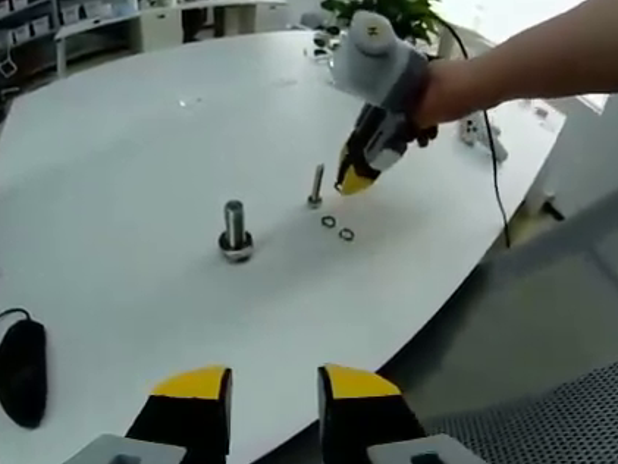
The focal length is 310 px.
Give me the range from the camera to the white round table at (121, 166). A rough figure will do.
41 cm
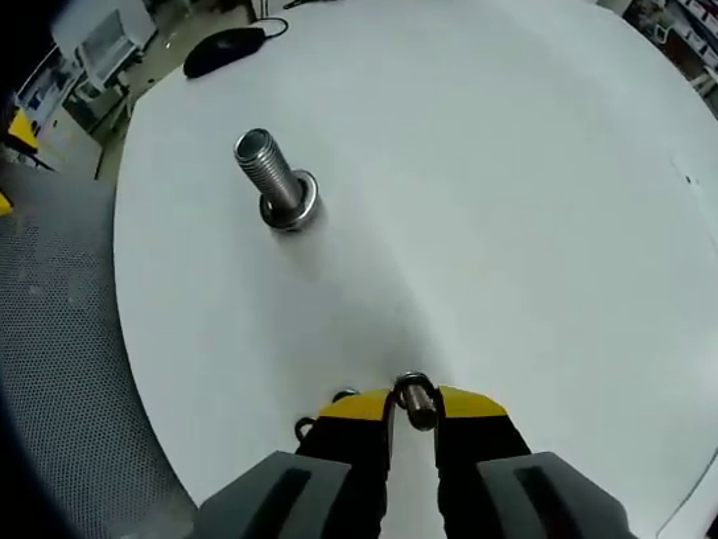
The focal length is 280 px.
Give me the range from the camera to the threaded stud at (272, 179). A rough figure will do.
12 cm
